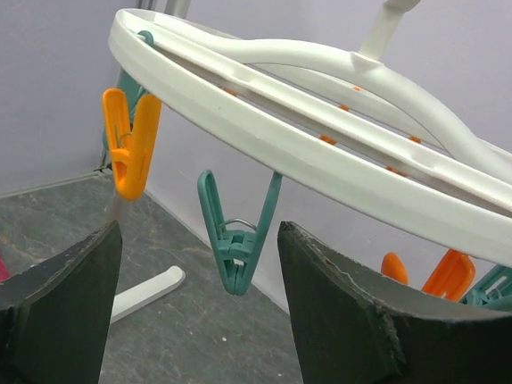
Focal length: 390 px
If I wanted my jaws lined up with the teal clip @ (232, 242), how far would I slide sideways, in mm?
14 to the right
